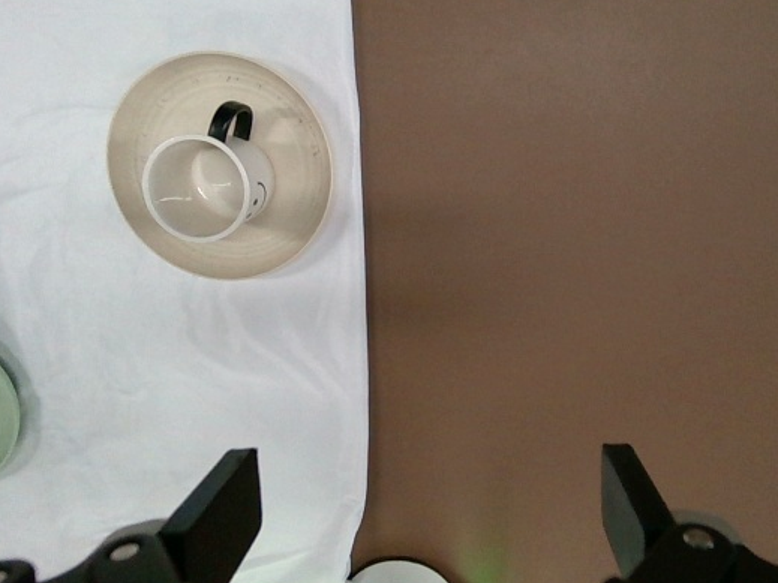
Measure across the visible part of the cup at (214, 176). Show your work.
Actual size ≈ 11.3 cm
Edges: (152, 216), (258, 148)
Size in pixels = √((258 - 152)² + (216 - 148)²) = 126 px
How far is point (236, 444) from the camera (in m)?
0.661
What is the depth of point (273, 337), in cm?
63.3
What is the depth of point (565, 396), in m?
0.651
